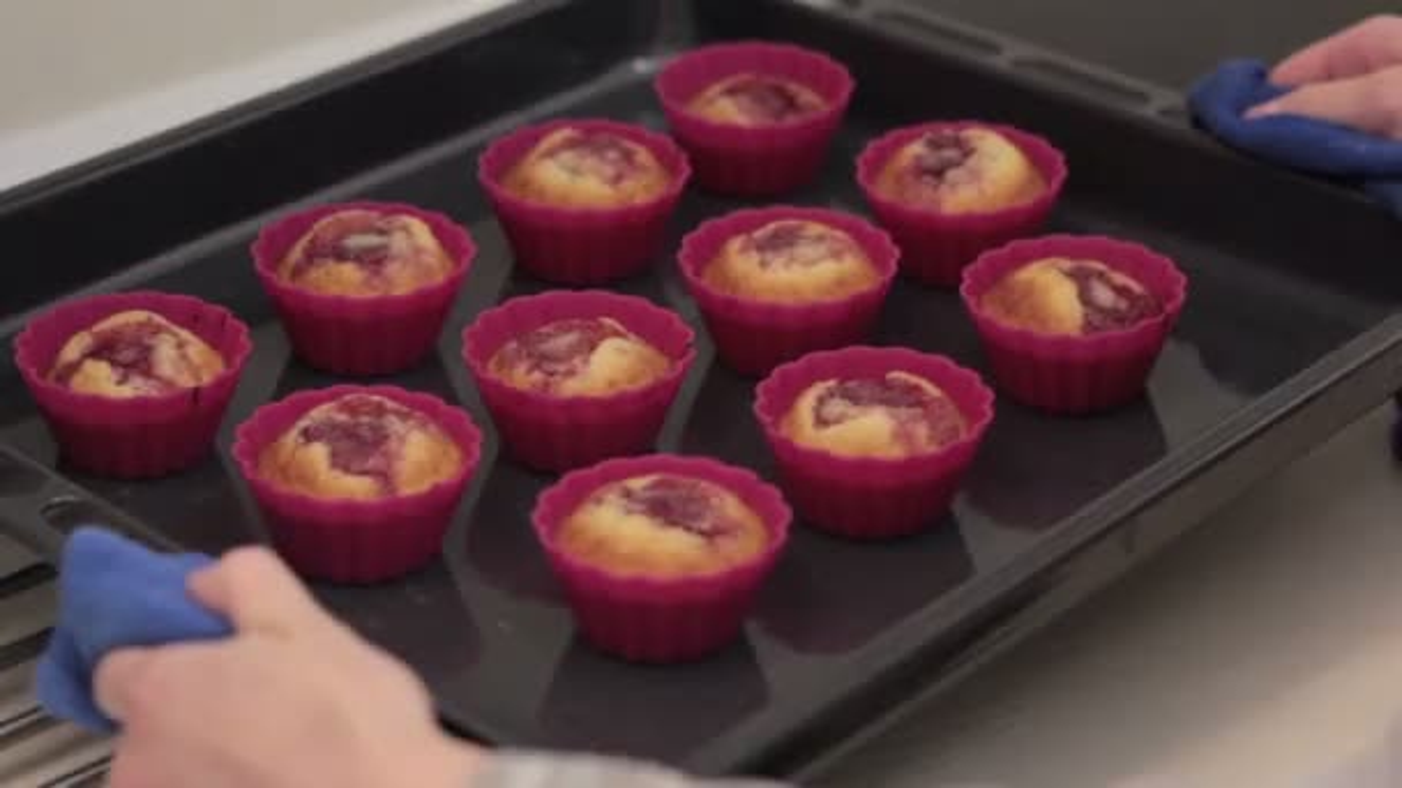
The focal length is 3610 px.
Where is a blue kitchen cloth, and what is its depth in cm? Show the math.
Position in the image: (114, 616)
Opposite edges: (42, 703), (183, 554)
Apparent span = √((183 − 42)² + (703 − 554)²) = 205 px
Real span ≈ 5.5 cm
Depth = focal length × real span / apparent span = 3610 × 5.5 / 205 = 96.9 cm
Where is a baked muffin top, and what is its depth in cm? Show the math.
Position in the image: (662, 528)
Opposite edges: (561, 528), (766, 528)
Apparent span = 766 − 561 = 205 px
Real span ≈ 6.2 cm
Depth = focal length × real span / apparent span = 3610 × 6.2 / 205 = 109.2 cm
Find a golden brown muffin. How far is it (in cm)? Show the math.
Position in the image: (360, 450)
Opposite edges: (259, 457), (457, 448)
Apparent span = √((457 − 259)² + (457 − 448)²) = 198 px
Real span ≈ 6.2 cm
Depth = focal length × real span / apparent span = 3610 × 6.2 / 198 = 113.0 cm
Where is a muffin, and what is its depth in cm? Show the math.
Position in the image: (660, 551)
Opposite edges: (545, 551), (782, 549)
Apparent span = √((782 − 545)² + (551 − 549)²) = 237 px
Real span ≈ 7.1 cm
Depth = focal length × real span / apparent span = 3610 × 7.1 / 237 = 108.1 cm
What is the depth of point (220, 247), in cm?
128.3
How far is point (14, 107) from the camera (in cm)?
133.0
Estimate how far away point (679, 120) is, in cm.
136.2
